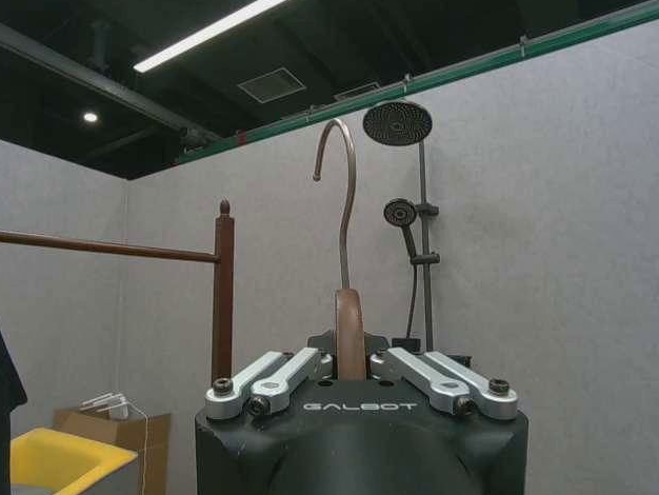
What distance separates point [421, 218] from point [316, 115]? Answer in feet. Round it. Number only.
10
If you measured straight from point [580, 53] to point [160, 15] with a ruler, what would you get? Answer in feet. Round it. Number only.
11
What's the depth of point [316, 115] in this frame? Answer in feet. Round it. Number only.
14
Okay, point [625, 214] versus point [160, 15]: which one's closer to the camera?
point [625, 214]
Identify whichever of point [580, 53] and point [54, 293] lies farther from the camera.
point [54, 293]
